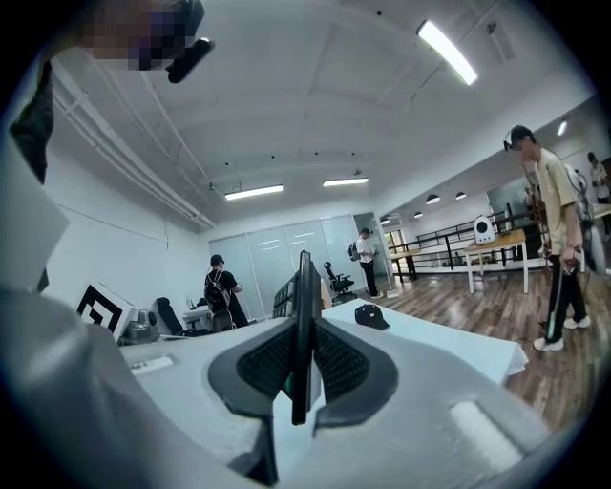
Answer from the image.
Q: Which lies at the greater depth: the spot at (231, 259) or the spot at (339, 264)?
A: the spot at (339, 264)
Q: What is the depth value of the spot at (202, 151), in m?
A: 2.14 meters
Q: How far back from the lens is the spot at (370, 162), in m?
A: 3.83 meters
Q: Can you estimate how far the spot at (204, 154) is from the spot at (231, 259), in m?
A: 2.51 meters
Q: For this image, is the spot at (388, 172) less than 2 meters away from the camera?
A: no
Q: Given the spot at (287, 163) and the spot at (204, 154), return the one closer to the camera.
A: the spot at (204, 154)
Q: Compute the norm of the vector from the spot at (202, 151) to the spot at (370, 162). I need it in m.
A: 4.35 meters
